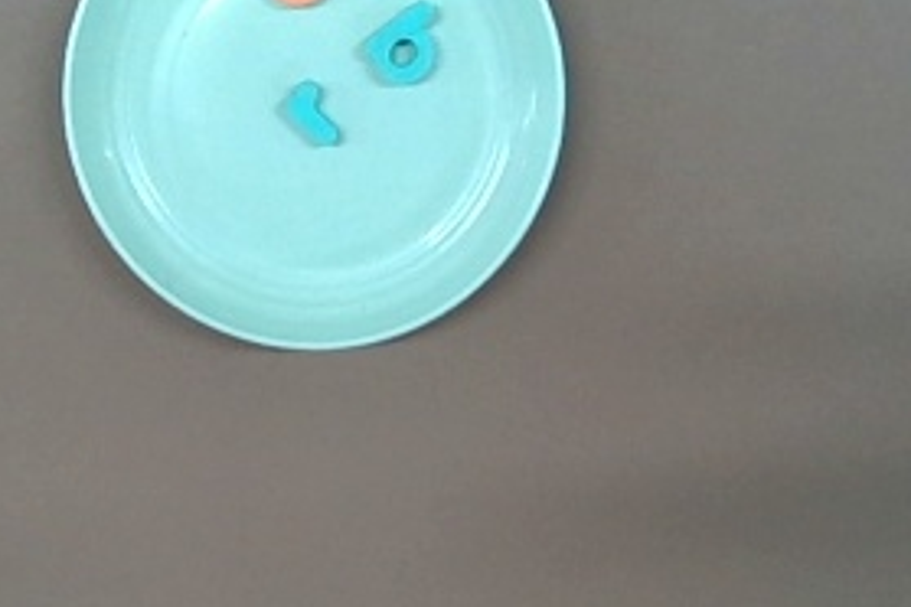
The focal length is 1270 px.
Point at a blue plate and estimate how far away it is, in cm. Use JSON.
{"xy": [321, 171], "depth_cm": 52.8}
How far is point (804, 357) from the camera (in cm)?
54.6
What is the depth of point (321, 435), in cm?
55.8
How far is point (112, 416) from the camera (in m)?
0.56
